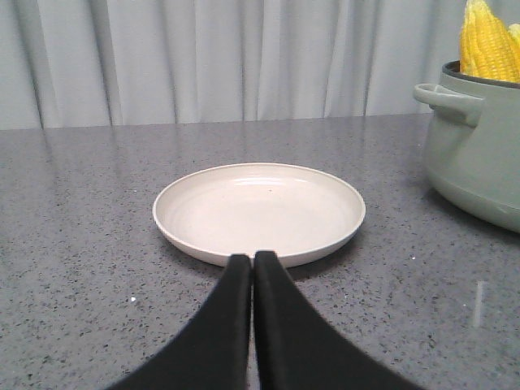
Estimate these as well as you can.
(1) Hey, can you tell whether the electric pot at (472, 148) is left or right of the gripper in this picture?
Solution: Right
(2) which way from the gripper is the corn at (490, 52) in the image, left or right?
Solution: Right
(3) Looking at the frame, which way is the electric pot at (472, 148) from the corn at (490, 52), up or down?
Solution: Down
